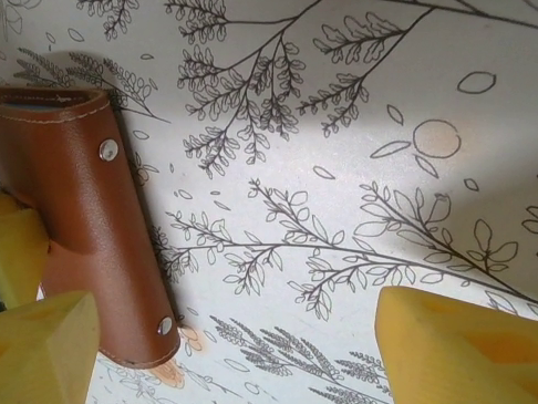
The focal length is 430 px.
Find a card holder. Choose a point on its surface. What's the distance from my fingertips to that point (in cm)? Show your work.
Where the fingertips would meet: at (237, 308), depth ≈ 9.3 cm
Card holder: at (55, 154), depth ≈ 12.9 cm
Ahead = object depth - fingertip depth = 12.9 - 9.3 = 3.6 cm
Right of the fingertips ≈ -5.4 cm
Down from the fingertips ≈ -3.2 cm
Distance = sqrt(ahead^2 + right^2 + down^2) = sqrt(3.6^2 + (-5.4)^2 + (-3.2)^2) = 7.2 cm
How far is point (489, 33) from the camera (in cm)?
7.5
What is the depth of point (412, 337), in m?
0.077
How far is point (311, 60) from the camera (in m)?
0.095
